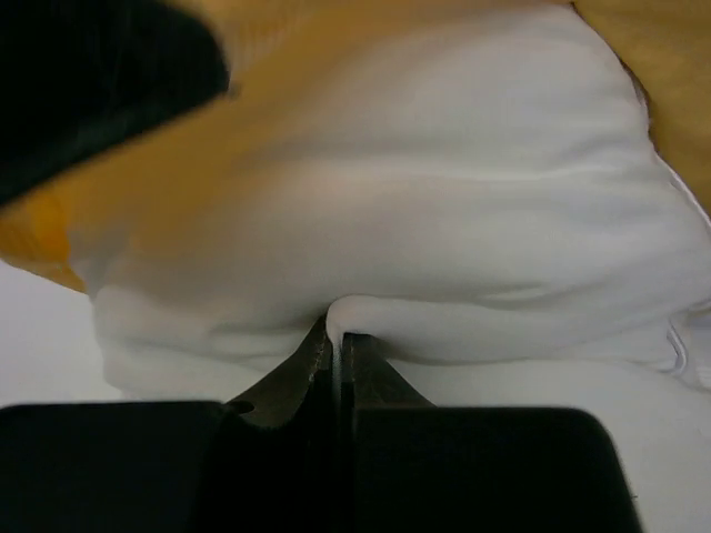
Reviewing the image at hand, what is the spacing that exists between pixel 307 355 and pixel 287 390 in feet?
0.069

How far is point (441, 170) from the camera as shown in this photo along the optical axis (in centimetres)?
15.0

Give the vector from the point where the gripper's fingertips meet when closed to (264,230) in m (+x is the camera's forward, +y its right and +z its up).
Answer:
(0.001, -0.026, 0.033)

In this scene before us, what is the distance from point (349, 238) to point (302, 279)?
0.021 metres

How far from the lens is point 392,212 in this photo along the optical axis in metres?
0.144

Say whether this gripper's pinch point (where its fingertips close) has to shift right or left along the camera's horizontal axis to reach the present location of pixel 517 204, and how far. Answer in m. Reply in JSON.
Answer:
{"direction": "right", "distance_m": 0.059}

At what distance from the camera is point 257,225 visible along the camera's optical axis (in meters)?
0.150

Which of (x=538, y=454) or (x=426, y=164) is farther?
(x=426, y=164)

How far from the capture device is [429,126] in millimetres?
149

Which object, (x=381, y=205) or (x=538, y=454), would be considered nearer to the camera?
(x=538, y=454)

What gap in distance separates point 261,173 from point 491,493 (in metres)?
0.140

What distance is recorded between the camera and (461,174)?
151mm

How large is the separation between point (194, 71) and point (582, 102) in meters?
0.134

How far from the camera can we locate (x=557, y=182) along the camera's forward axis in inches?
5.89

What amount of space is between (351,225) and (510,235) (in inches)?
2.08

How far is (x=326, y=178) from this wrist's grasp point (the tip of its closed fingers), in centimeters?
5.1

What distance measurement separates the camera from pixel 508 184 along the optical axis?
0.150 meters

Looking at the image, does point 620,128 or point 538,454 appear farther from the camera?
point 620,128

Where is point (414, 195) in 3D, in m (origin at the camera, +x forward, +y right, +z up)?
(0.147, 0.019, 0.025)

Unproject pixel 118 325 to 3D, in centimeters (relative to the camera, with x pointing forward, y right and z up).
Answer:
(16.8, -9.2, -2.2)

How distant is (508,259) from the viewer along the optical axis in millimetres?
144

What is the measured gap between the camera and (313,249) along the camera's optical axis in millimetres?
146

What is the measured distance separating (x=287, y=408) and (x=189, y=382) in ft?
0.337

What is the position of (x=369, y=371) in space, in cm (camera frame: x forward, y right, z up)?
(9.6, 0.3, -2.2)
